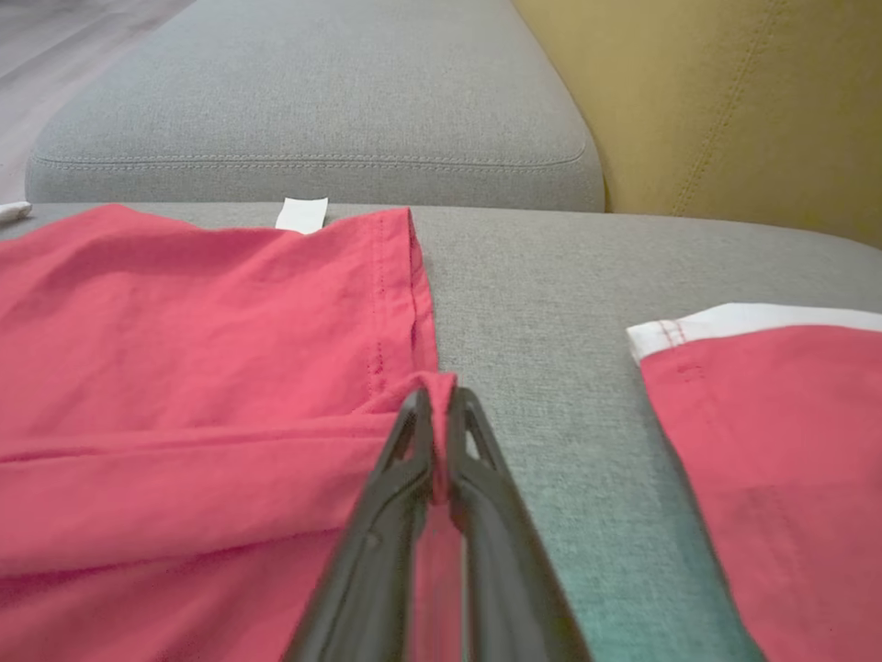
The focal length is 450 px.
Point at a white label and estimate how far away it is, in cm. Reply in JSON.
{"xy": [303, 214], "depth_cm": 25.6}
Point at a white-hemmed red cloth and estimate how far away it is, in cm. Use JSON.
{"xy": [838, 459], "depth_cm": 11.2}
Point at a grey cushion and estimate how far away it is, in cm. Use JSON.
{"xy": [561, 295], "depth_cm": 20.8}
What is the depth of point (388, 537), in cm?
6.7
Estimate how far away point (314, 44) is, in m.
0.480
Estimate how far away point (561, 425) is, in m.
0.157
